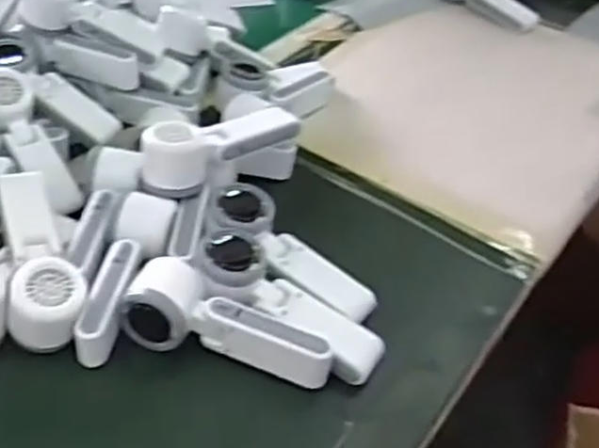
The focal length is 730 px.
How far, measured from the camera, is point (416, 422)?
1.894 feet

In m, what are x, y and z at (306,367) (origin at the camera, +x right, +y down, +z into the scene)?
(0.003, 0.107, 0.573)

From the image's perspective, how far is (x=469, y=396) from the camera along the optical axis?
142.6 centimetres

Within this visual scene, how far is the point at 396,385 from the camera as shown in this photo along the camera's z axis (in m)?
0.605

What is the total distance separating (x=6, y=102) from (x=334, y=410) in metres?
0.427

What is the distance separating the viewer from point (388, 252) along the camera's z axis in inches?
36.00

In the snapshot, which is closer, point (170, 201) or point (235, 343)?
point (235, 343)

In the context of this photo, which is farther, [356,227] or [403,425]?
[356,227]

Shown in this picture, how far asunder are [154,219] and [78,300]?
115mm

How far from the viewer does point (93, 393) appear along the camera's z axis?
55.4 centimetres

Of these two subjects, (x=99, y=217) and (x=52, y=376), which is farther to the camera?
(x=99, y=217)

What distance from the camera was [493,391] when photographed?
141.6cm

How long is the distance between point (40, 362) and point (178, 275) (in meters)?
0.127

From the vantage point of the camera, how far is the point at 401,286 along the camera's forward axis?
90.4cm

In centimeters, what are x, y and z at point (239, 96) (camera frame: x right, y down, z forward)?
(-6.7, -14.2, 79.9)

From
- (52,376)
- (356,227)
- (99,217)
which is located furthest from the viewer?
(356,227)

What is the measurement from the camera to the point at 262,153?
75.3 centimetres

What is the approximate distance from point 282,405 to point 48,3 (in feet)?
1.631

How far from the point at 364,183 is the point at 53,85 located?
0.350 meters

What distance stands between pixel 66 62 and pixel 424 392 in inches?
20.23

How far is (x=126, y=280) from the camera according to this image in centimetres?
59.8

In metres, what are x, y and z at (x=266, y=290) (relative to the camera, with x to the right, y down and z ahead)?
(-0.030, 0.054, 0.619)

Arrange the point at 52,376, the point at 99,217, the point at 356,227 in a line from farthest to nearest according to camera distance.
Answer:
the point at 356,227
the point at 99,217
the point at 52,376
